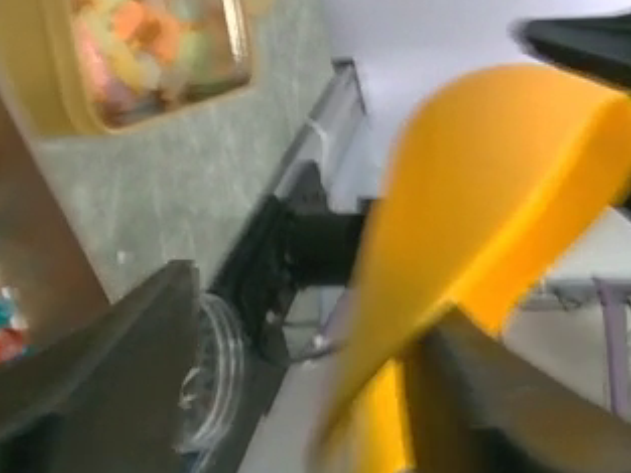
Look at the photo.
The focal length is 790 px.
Looking at this photo, what's the depth of the spot at column 297, row 166? [centimeters] Round it.

~71 centimetres

What distance is the spot at column 59, row 337 from the camera at? [centimeters] Round it.

~37 centimetres

I need the actual distance from the spot at column 297, row 166 to the spot at column 115, row 262, not the on-screen one. [centimeters] Round it.

~28 centimetres

From the camera, how far is the spot at column 313, row 236? [centimeters] Round it.

~64 centimetres

How far does the camera sit from the spot at column 61, row 327? [centimeters] Round it.

~37 centimetres

the camera and the spot at column 331, row 75 less than 50 centimetres apart?

no

Could you estimate how far the spot at column 440, row 29 is from the camera? [centimeters] Round it.

~82 centimetres

Roughly how far is the spot at column 61, row 327 from the spot at column 440, row 29 in the actual scene? [centimeters] Round it.

~58 centimetres

